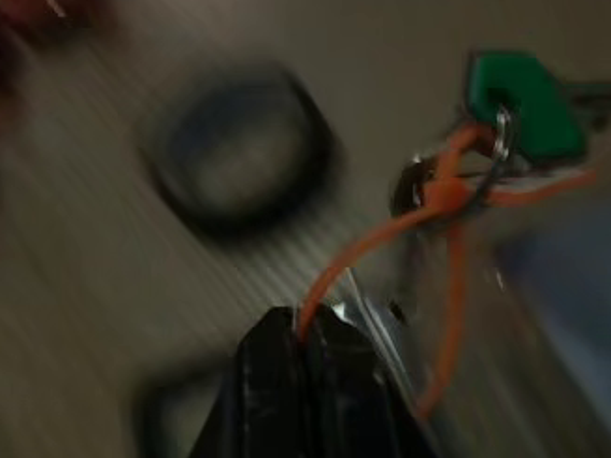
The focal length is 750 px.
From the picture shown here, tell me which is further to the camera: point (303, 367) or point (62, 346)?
point (62, 346)

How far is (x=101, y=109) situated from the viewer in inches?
10.27

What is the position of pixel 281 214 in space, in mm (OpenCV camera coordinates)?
(-6, -4, 204)

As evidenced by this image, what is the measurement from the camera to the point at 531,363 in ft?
0.551

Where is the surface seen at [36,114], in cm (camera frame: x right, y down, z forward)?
(-9.7, -4.1, 26.9)

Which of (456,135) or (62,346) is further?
(62,346)

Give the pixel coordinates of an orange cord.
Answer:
[447, 195]

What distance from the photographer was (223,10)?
10.42 inches

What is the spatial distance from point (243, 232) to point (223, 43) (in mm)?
82

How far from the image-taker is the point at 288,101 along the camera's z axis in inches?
8.97

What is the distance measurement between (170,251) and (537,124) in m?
0.122

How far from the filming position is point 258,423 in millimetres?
80

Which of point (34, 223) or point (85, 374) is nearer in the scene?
point (85, 374)

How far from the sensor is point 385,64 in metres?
0.228

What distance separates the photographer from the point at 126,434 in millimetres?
196

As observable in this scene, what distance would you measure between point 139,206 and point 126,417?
67mm

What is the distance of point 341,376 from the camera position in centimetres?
8.6

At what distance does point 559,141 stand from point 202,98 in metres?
0.143
